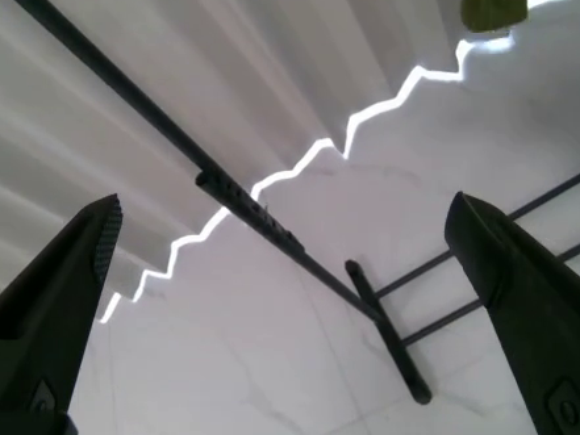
Which has the lower depth value, the surface at (x=180, y=83) or the surface at (x=255, y=141)?

the surface at (x=180, y=83)

Looking at this photo, what's the depth of the surface at (x=470, y=122)? No need to be exact. Say it as you would aloud.

one thousand two hundred seventy-three millimetres

What's the distance to the surface at (x=493, y=145) from the camera position? No need to be exact. Say it as you would aloud.

one thousand two hundred six millimetres

Give me the range from the camera to the surface at (x=243, y=86). No need to be exact. Say it as you would aloud.

one thousand two hundred millimetres

Taking depth into account, what's the distance between the surface at (x=493, y=145) and the surface at (x=180, y=83)? No need to be exact. Say it as you would aloud.

eight hundred sixty-three millimetres

Could you tell me how far apart the surface at (x=379, y=13) and the surface at (x=255, y=141) really are? No need to be exact. Say it as you would aloud.

five hundred three millimetres

What's the camera depth reading for the surface at (x=330, y=389)? No need to be exact. Say it as you would aloud.

one thousand ninety-seven millimetres

Let me check the distance from the surface at (x=330, y=389) to the surface at (x=243, y=86). No need to be exact. Say it as you would aloud.

eight hundred fifty-two millimetres

